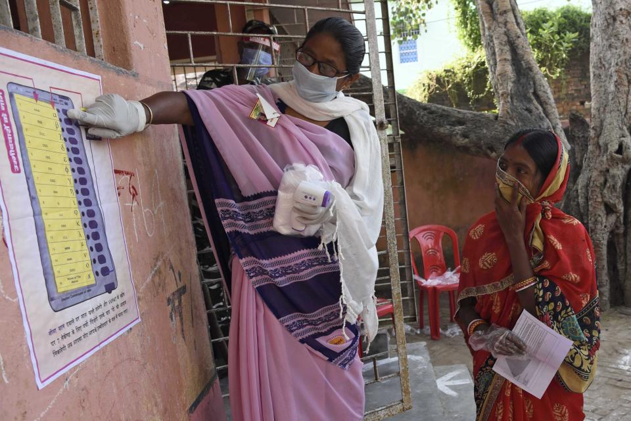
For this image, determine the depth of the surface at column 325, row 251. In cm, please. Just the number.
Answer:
190.2
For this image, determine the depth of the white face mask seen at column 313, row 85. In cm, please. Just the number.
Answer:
189.7
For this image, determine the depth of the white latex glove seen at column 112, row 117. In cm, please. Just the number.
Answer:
155.5
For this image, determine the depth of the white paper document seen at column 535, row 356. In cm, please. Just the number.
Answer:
203.9
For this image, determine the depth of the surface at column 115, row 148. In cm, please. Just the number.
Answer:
163.9
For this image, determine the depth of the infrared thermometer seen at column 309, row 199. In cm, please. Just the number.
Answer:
171.0
